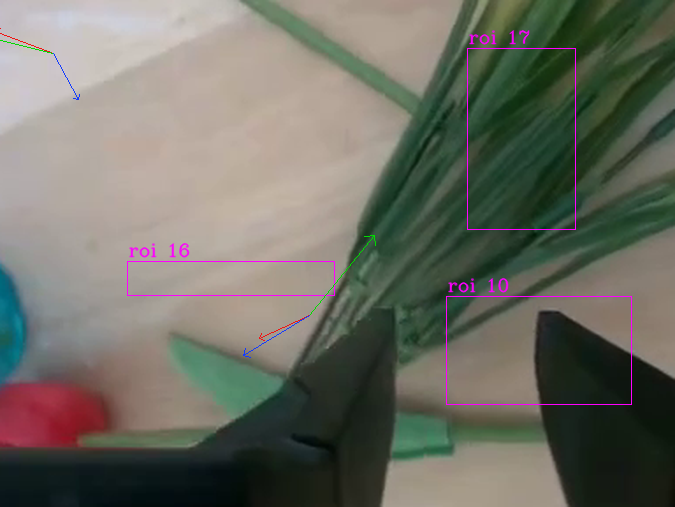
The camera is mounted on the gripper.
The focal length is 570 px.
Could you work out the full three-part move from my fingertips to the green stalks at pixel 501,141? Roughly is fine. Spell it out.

one centimetre right; three centimetres up; four centimetres forward

